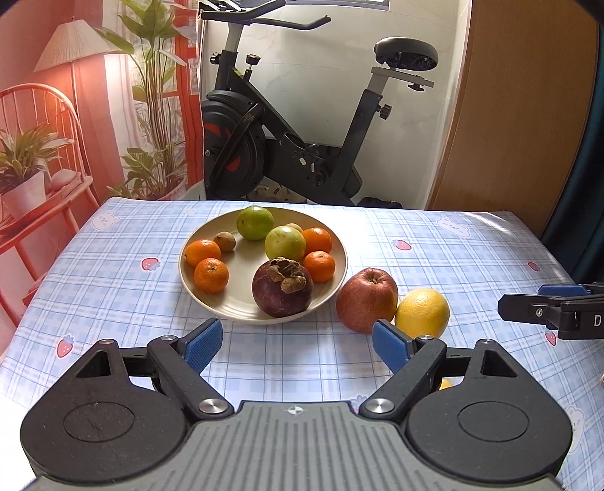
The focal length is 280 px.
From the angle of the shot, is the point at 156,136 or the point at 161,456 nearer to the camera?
the point at 161,456

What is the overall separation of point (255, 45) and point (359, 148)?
75.4 cm

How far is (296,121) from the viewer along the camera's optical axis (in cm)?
123.3

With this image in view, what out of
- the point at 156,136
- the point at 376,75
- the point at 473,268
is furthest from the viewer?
the point at 156,136

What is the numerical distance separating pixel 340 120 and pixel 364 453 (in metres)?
1.303

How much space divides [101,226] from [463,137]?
712 mm

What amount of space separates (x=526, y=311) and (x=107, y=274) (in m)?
0.439

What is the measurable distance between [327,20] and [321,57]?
205 millimetres

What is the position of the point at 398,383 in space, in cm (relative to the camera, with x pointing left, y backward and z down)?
(-2.8, -6.8, 3.6)

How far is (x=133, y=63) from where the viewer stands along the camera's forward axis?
60.0 centimetres

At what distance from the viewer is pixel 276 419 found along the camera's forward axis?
55 mm

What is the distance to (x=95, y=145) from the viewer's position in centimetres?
61.7

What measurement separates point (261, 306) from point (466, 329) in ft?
0.767

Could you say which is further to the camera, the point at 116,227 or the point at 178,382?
the point at 116,227

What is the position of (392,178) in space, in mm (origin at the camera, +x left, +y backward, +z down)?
(-445, -1222, -352)

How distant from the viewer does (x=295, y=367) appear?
244 mm

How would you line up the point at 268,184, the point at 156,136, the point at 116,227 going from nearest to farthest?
1. the point at 116,227
2. the point at 156,136
3. the point at 268,184

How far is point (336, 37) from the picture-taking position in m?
0.917

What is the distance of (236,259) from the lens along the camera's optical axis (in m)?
0.340

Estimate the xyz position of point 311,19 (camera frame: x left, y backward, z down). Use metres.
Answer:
(-0.064, -0.879, -0.988)

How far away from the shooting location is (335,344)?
0.264m

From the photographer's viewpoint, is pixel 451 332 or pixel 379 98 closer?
pixel 451 332

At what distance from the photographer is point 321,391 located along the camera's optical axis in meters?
0.227
